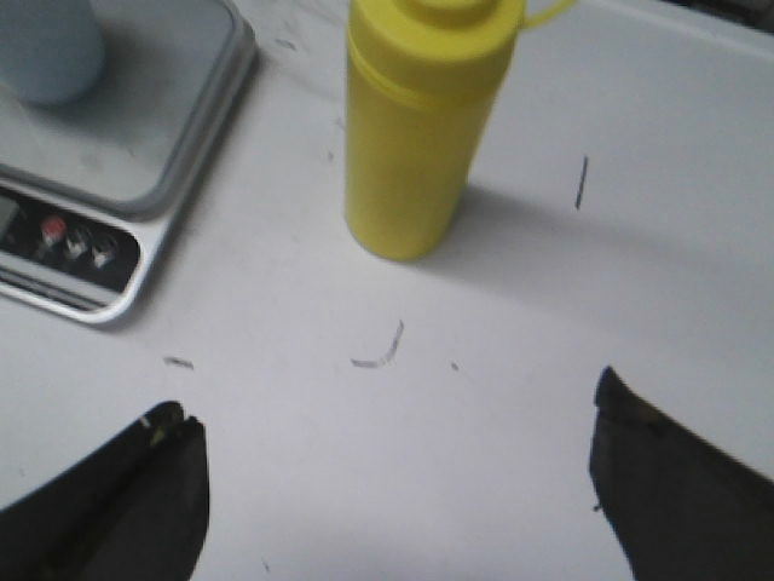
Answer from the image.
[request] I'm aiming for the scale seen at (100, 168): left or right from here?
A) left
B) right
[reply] A
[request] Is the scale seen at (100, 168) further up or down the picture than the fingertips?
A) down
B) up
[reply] B
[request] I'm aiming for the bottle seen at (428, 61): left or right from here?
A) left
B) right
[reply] B
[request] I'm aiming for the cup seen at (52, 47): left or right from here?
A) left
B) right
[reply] A
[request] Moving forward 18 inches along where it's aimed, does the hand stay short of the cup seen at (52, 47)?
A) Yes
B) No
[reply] B
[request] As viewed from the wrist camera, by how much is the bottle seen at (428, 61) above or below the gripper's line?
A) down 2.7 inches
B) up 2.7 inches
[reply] B
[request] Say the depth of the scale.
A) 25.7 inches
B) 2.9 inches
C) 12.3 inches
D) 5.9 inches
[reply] C
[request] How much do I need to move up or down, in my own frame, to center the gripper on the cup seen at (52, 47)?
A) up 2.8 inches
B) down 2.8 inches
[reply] A
